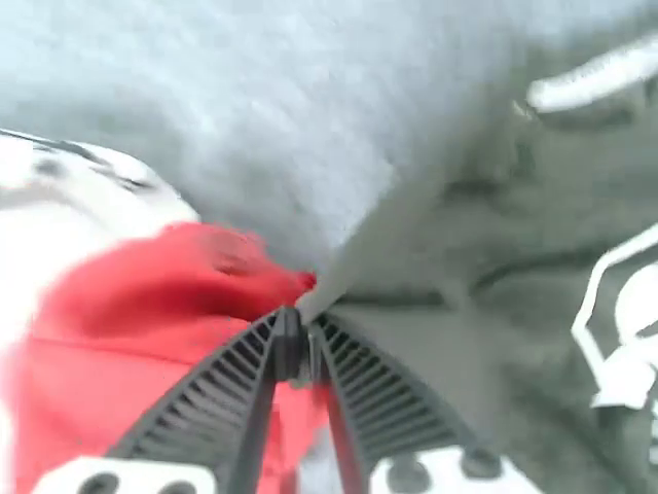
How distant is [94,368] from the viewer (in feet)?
0.491

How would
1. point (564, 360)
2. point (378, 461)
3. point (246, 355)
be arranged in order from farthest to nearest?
point (564, 360) > point (246, 355) > point (378, 461)

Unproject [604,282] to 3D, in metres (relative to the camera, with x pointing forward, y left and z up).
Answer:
(0.249, -0.148, -0.019)

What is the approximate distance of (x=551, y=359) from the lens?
9.69 inches

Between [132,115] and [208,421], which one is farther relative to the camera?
[132,115]

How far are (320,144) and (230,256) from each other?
0.093 m

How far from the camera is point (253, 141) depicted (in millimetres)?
257

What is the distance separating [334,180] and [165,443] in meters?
0.193

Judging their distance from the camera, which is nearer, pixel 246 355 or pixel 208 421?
pixel 208 421

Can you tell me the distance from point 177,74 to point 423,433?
0.236 meters

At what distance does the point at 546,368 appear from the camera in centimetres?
24.6

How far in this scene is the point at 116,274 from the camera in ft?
0.533

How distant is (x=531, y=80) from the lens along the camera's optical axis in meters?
0.243

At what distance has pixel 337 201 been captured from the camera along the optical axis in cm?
25.9

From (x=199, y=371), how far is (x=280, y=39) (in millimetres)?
207

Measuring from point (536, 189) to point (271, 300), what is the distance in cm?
15.3

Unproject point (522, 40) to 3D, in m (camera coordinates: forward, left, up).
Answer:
(0.251, -0.106, 0.111)

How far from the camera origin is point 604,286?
0.248 m

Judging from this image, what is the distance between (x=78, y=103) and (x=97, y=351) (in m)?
0.167

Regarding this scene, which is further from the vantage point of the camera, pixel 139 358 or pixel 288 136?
pixel 288 136

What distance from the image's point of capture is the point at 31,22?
0.254m

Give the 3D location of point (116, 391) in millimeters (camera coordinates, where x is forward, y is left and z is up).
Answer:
(150, 67, -46)

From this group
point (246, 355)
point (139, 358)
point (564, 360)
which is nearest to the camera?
point (246, 355)
